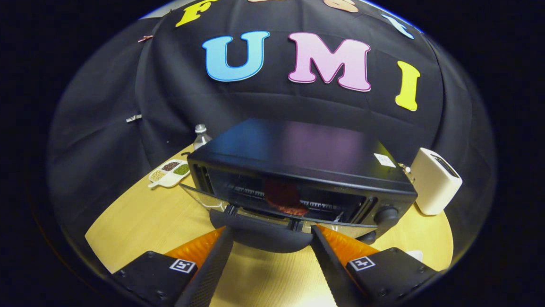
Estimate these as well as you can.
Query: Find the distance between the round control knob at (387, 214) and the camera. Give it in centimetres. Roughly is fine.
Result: 15 cm
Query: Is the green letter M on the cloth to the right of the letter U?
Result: The letter M is to the right of the U, but it is pink, not green.
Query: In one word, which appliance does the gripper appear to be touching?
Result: Oven
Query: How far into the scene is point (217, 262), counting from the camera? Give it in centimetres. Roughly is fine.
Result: 8 cm
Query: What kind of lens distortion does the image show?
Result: Strong fisheye curving with dark corners
